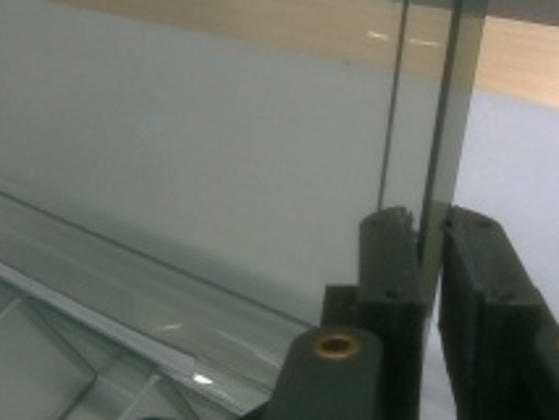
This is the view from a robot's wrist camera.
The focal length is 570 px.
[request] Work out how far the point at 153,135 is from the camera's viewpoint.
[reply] 5.7 inches
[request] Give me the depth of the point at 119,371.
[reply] 6.5 inches
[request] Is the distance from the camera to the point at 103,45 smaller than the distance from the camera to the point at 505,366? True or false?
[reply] false
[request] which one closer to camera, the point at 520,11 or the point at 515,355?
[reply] the point at 515,355
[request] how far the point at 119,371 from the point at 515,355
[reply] 4.8 inches
